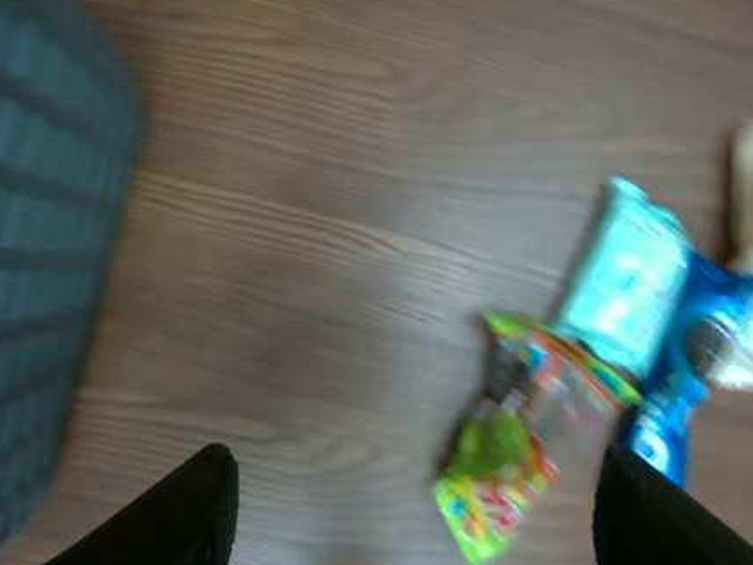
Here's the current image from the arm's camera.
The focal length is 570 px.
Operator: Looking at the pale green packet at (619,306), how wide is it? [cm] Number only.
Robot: 7.1
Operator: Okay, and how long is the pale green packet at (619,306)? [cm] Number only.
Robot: 11.6
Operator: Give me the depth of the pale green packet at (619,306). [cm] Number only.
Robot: 41.0
